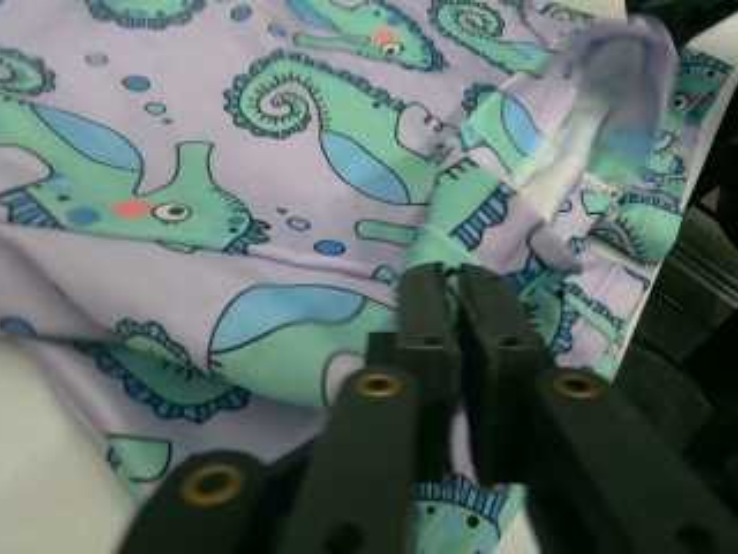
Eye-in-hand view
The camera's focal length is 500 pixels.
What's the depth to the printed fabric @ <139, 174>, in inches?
6.0in

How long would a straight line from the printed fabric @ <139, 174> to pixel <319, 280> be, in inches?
2.6in

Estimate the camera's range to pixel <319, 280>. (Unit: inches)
5.2in

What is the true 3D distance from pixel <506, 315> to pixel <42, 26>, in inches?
7.4in

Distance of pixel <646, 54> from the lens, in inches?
7.7in

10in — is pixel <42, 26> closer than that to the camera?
Yes

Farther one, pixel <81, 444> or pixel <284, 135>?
Pixel <284, 135>

